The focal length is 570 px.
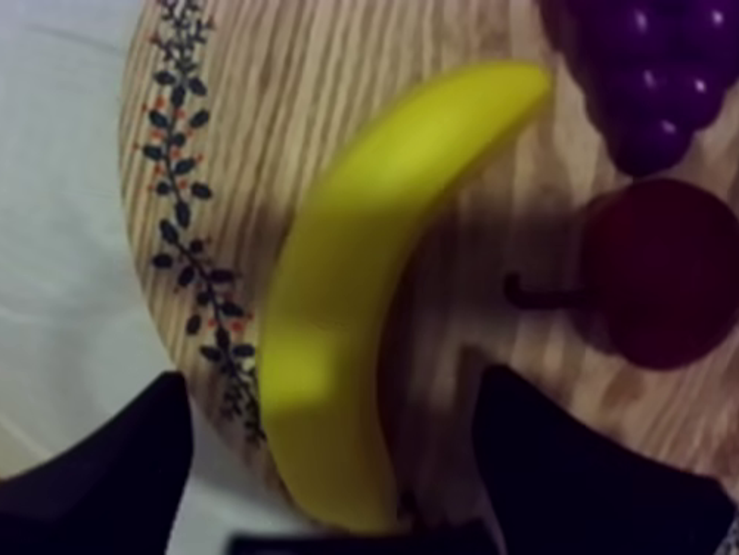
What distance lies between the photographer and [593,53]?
148 millimetres

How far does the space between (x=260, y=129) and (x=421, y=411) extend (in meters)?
0.108

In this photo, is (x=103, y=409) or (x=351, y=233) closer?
(x=351, y=233)

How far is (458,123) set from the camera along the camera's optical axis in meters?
0.146

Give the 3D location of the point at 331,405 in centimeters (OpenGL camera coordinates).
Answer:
(-1.1, -3.6, -15.9)

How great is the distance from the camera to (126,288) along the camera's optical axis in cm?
20.5

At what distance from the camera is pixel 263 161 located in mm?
182

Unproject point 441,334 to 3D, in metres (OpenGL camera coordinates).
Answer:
(0.024, -0.019, -0.186)

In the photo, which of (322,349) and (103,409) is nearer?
(322,349)

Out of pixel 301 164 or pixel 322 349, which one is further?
pixel 301 164

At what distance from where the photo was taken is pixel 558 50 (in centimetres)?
16.6

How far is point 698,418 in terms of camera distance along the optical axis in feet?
0.569

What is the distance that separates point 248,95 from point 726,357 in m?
0.186

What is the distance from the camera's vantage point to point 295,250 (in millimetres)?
155

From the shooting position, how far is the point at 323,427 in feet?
0.524

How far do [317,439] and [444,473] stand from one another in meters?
0.054

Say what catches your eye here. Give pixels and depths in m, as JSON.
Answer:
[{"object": "banana", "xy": [376, 281], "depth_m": 0.153}, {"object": "wooden board", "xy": [272, 90], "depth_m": 0.179}]

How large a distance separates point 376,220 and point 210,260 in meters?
0.068
